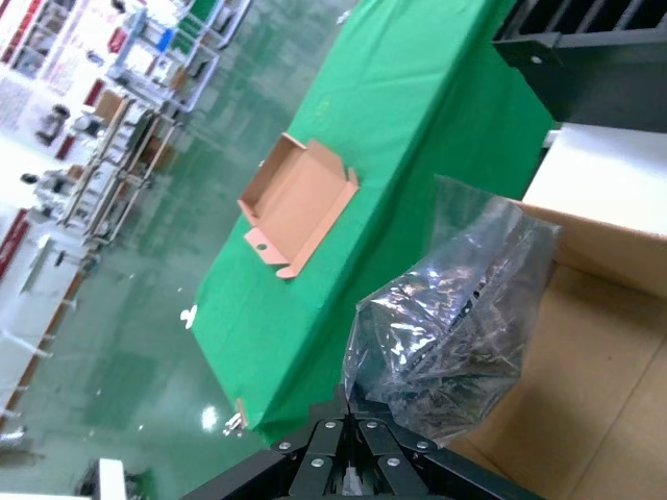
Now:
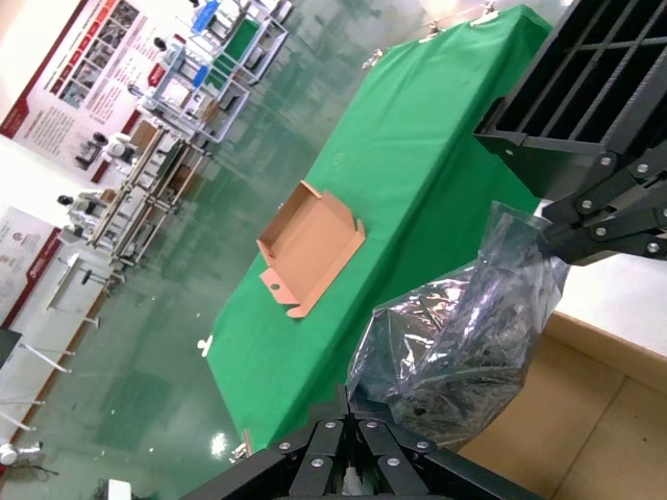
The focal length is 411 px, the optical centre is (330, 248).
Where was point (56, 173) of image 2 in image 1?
[17, 150]
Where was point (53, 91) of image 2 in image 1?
[4, 60]
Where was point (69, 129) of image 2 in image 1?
[26, 102]
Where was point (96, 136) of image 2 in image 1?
[57, 109]
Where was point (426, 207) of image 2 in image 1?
[424, 150]
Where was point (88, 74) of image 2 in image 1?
[41, 41]
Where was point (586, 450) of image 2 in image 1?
[638, 393]
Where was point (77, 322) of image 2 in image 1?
[54, 305]
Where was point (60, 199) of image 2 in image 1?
[24, 177]
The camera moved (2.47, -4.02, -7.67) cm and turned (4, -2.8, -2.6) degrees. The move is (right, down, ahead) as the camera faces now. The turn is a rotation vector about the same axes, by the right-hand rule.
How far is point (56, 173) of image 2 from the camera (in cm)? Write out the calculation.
Same point in image 1: (17, 150)
Lens distortion: small
Corrected for the turn = (17, 150) rotated by (-4, 2.8, 2.6) degrees = (56, 170)
Shift in y = 170 − 173 = -3 px, too small to triangulate
Depth by eye ≈ 721.5 cm
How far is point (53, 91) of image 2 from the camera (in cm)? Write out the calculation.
Same point in image 1: (4, 60)
Lens distortion: small
Corrected for the turn = (4, 60) rotated by (-4, 2.8, 2.6) degrees = (52, 86)
Shift in y = 86 − 91 = -5 px, too small to triangulate
Depth by eye ≈ 694.8 cm
